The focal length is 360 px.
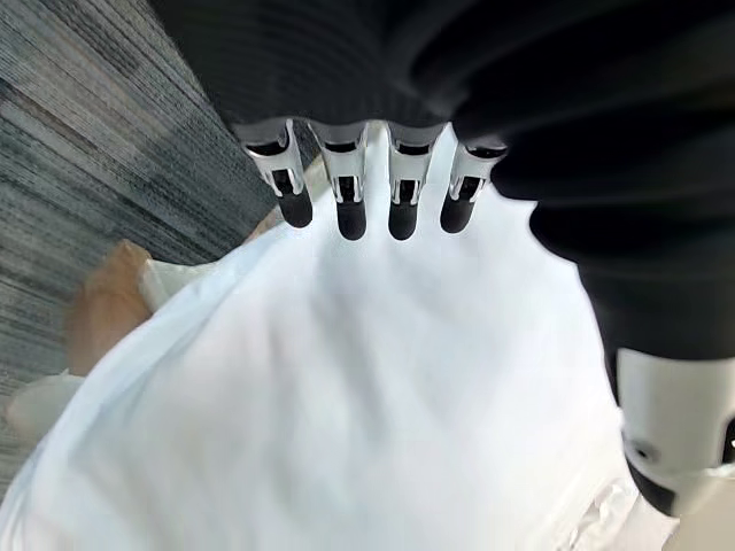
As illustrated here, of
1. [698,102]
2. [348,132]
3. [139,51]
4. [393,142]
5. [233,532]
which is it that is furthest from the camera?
[139,51]

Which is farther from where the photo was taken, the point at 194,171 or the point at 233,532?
the point at 194,171

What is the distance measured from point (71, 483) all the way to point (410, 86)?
0.277m

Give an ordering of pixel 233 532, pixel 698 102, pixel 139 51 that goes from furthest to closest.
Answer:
pixel 139 51 > pixel 233 532 > pixel 698 102

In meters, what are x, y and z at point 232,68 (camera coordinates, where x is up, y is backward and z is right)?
(0.040, -0.063, -0.025)

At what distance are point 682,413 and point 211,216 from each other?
2.538 feet

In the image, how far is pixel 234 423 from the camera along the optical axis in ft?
0.682

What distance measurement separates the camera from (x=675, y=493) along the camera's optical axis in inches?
2.83

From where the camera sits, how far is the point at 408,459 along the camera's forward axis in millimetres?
196

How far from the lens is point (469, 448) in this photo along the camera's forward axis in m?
0.203

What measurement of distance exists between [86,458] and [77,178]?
0.547 m

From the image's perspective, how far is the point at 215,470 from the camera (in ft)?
0.660

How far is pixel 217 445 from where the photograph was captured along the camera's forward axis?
0.673ft

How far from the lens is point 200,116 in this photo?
61.9 centimetres

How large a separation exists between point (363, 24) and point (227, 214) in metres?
0.750

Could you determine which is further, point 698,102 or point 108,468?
point 108,468

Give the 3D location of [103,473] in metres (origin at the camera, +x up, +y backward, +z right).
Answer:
(-0.103, -0.209, -0.158)

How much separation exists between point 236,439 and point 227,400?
0.023 metres

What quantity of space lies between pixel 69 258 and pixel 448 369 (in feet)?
2.322

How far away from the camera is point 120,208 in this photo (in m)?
0.623

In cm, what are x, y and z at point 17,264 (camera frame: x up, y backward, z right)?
(5.1, -58.1, -58.0)

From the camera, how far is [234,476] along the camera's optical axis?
199 millimetres
